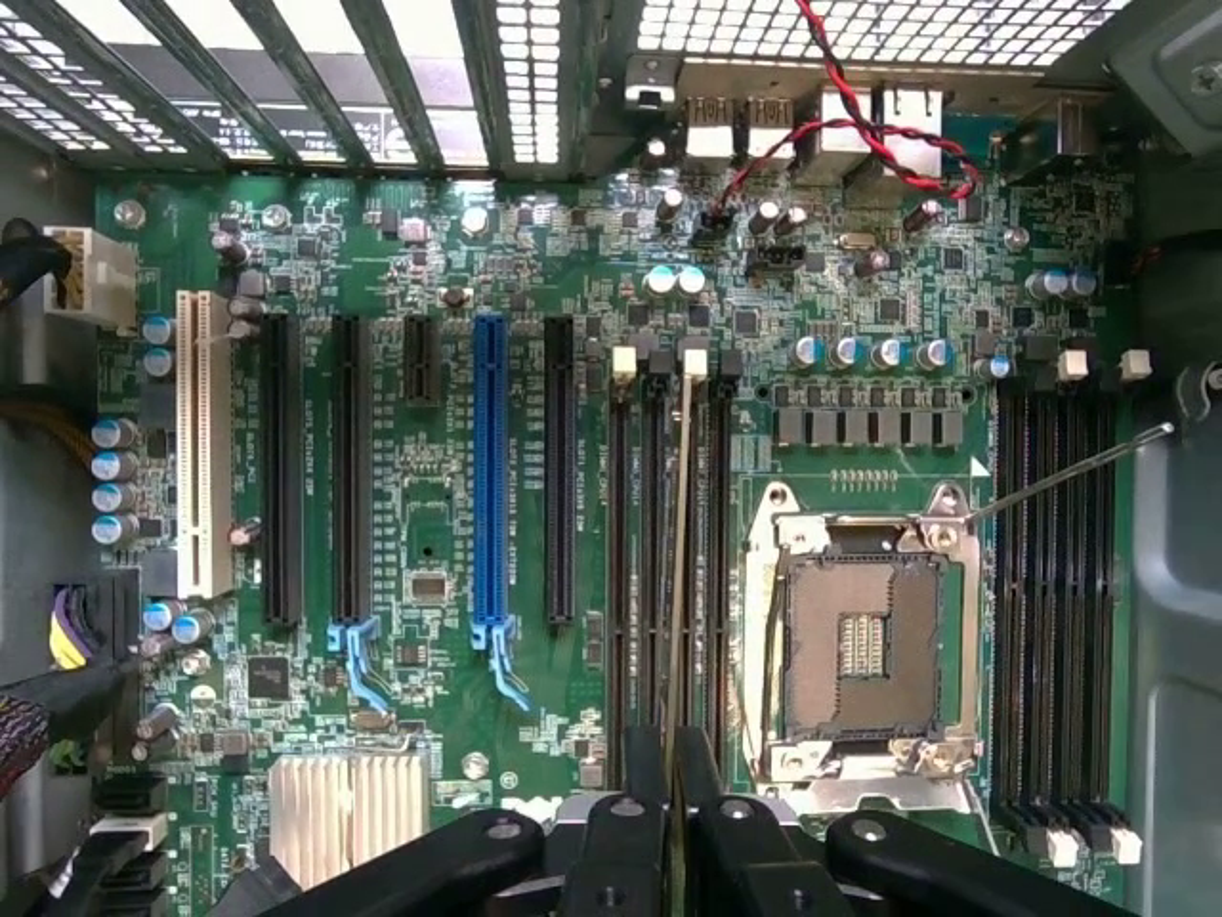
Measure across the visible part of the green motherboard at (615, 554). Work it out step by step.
Real size ~ 18.4 cm
Edge pixels: (613, 178), (617, 778)
Apparent size = sqrt((617 - 613)**2 + (778 - 178)**2) = 600 px
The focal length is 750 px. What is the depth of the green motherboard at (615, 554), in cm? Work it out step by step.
Depth = focal length * real size / apparent size = 750 * 18.4 / 600 = 23.0 cm
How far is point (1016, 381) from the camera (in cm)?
23.2
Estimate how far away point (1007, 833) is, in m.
0.242
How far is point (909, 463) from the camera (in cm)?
23.8
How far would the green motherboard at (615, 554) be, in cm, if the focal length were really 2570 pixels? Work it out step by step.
Depth = focal length * real size / apparent size = 2570 * 18.4 / 600 = 78.8 cm
